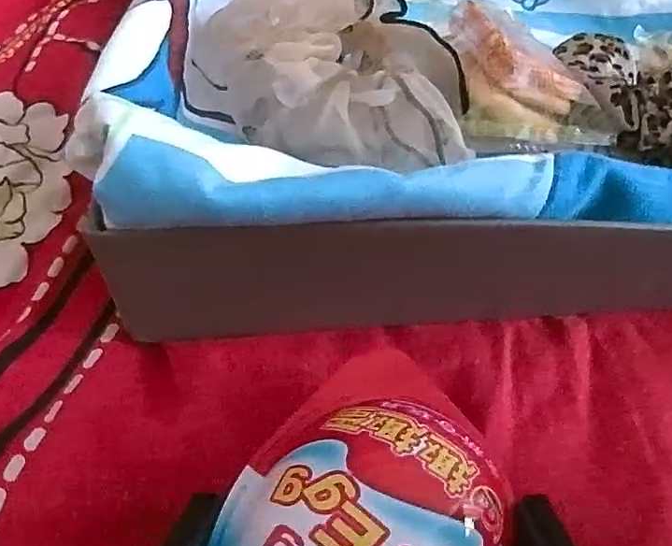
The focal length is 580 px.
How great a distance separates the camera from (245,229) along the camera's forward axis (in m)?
0.113

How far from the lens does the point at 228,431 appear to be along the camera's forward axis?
0.411 ft

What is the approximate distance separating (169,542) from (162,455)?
3.1 centimetres

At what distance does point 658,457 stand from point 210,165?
0.123 meters

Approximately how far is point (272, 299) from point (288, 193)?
0.032 metres

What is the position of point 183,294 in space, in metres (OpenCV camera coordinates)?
(-0.034, 0.004, 0.126)

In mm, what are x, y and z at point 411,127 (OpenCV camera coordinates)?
(22, -44, 169)

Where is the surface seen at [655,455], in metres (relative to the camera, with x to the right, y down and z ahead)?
(0.080, 0.044, 0.123)

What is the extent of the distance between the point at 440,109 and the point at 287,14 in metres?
0.058

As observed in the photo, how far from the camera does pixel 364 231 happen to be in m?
0.118

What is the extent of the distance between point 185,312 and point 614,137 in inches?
6.28

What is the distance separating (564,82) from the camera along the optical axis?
0.593ft

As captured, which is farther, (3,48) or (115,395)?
(3,48)

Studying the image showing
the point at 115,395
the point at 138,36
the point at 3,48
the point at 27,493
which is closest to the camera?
the point at 27,493

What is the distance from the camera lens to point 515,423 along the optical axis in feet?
0.425

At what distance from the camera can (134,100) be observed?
141 mm

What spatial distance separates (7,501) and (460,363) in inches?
4.43

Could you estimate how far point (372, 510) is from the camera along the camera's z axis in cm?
8.1

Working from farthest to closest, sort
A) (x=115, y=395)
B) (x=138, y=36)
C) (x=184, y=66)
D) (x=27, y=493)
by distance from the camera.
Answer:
(x=184, y=66)
(x=138, y=36)
(x=115, y=395)
(x=27, y=493)

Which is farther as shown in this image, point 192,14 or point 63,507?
point 192,14

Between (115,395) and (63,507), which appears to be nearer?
(63,507)

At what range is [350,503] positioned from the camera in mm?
82

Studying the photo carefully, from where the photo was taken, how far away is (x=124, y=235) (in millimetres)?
111
